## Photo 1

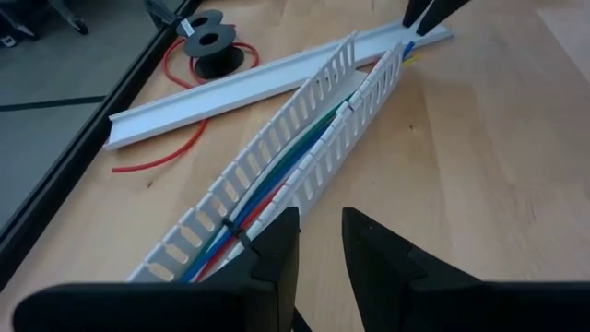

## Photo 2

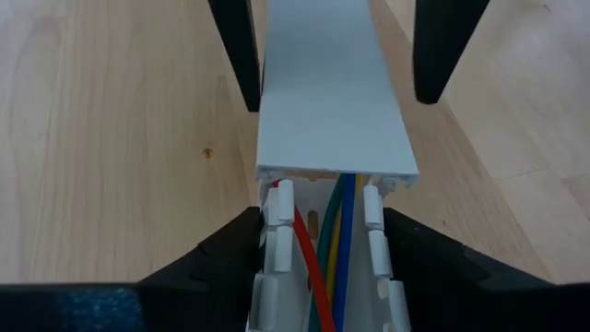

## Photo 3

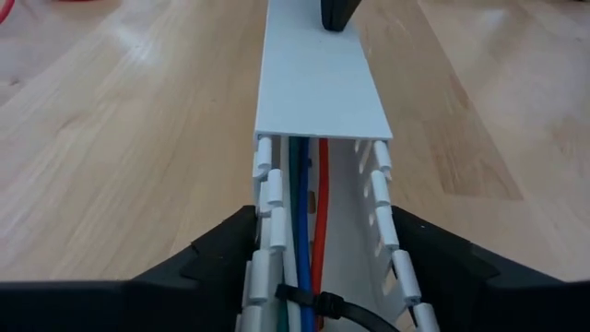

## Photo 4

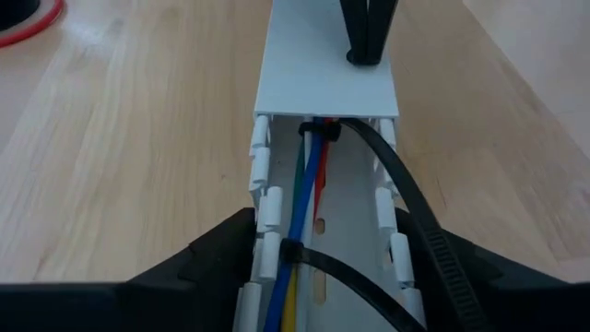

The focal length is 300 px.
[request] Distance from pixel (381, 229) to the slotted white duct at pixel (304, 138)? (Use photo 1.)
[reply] Approximately 6.9 inches.
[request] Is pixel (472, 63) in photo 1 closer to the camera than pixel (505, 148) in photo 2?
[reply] No.
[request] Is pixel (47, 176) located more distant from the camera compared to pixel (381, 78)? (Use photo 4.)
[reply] Yes.
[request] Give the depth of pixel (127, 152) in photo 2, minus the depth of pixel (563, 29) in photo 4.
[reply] -2.6 inches.
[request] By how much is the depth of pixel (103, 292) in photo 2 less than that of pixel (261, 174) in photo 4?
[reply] 2.6 inches.
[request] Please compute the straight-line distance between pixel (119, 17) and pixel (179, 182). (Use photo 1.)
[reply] Approximately 123.9 inches.
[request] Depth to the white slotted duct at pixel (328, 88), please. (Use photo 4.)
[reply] Approximately 4.5 inches.
